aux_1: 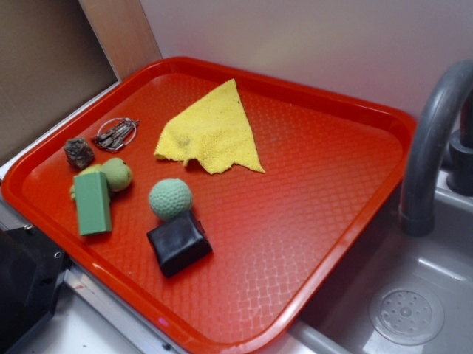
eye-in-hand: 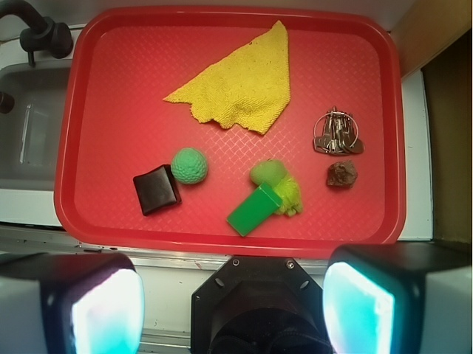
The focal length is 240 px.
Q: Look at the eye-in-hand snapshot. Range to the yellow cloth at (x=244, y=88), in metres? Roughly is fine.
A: 0.31 metres
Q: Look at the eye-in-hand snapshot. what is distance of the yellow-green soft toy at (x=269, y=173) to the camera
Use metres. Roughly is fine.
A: 0.28 metres
